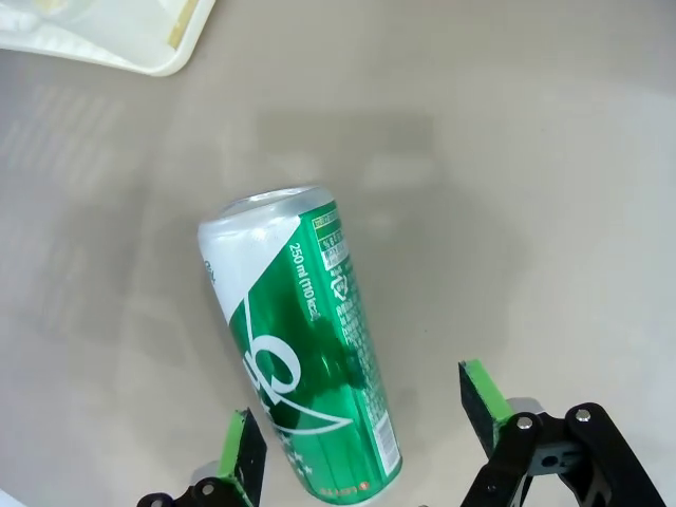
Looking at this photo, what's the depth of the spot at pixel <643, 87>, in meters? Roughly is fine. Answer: 0.16 m
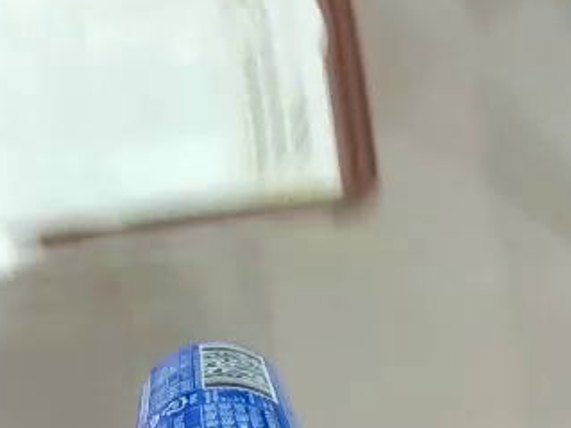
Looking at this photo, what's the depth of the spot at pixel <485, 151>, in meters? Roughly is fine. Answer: 0.54 m
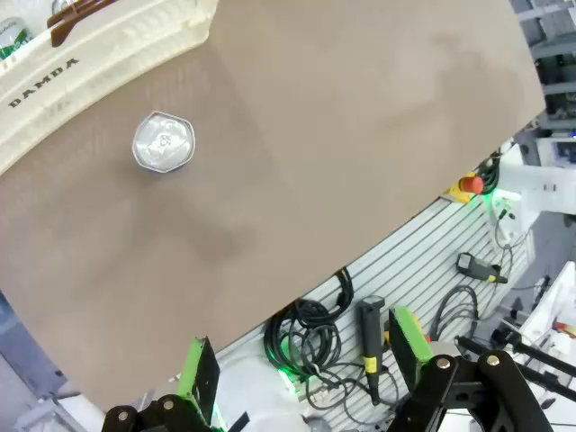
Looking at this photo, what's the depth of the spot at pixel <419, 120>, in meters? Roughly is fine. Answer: 0.51 m
